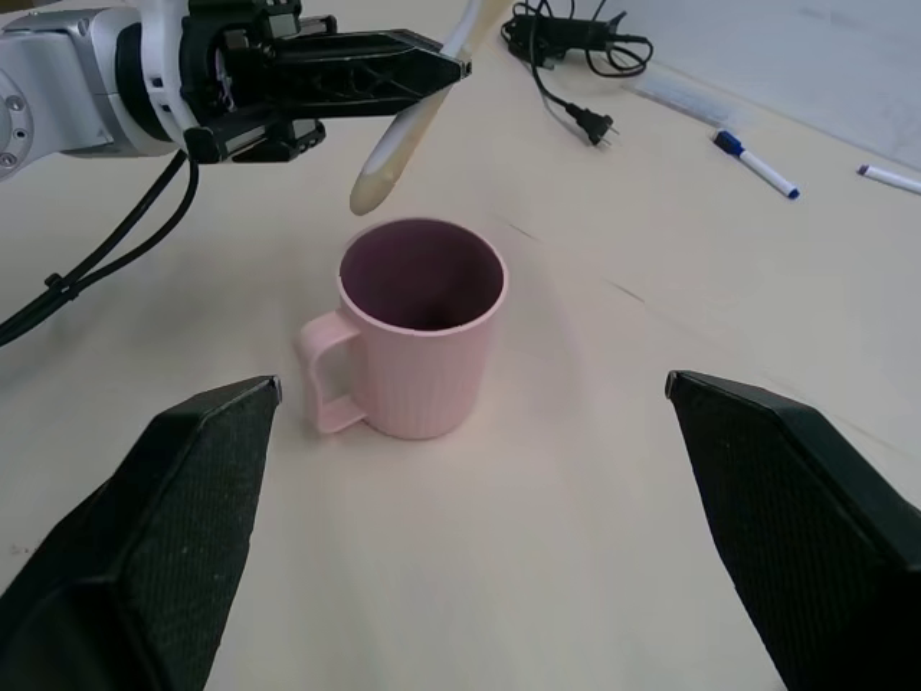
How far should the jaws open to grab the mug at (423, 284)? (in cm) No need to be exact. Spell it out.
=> Eight centimetres.
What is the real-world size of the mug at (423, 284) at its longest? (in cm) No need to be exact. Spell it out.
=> Eleven centimetres.
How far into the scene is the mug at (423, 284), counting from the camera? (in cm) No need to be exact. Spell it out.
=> Thirty-two centimetres.
